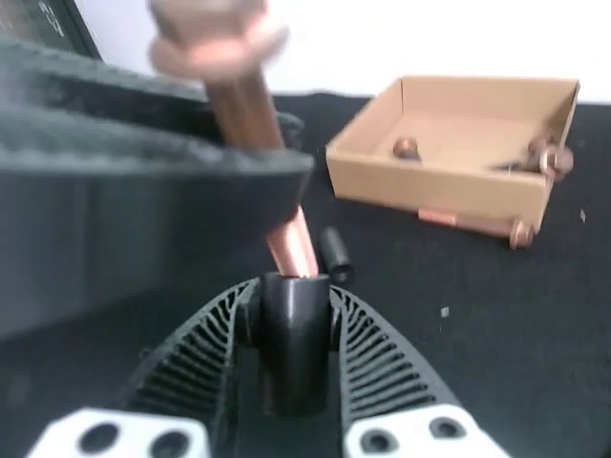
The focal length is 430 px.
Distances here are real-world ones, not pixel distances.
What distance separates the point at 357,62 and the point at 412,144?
0.562 feet

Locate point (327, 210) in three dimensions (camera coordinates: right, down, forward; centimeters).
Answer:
(0.9, -1.5, 34.0)

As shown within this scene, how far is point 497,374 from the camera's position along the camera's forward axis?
0.691 ft

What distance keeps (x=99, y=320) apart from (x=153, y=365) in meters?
0.23

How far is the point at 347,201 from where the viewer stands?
1.127 ft

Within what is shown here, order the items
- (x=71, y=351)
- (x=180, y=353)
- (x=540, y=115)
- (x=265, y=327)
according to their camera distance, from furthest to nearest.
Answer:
(x=540, y=115), (x=71, y=351), (x=265, y=327), (x=180, y=353)

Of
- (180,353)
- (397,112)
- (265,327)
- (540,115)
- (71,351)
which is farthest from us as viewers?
(397,112)

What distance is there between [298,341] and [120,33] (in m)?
0.67

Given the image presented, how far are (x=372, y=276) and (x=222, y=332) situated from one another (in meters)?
0.18

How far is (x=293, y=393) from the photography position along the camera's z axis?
11.4 cm

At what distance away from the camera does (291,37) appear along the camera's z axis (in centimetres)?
50.3

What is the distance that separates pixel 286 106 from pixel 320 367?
0.44 meters

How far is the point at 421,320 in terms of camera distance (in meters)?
0.24

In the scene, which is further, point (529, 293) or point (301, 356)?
point (529, 293)

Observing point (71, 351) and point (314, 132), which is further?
point (314, 132)

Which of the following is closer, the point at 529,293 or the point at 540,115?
the point at 529,293

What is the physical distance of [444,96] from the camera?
40.4 cm

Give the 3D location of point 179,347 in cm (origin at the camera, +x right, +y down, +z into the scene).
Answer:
(-3.1, 2.7, 9.8)

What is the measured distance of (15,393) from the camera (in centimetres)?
25.7

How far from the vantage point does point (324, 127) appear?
0.46m

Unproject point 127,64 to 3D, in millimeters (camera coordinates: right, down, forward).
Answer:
(-295, -257, 672)

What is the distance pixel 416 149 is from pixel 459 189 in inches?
3.55

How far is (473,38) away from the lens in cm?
41.0
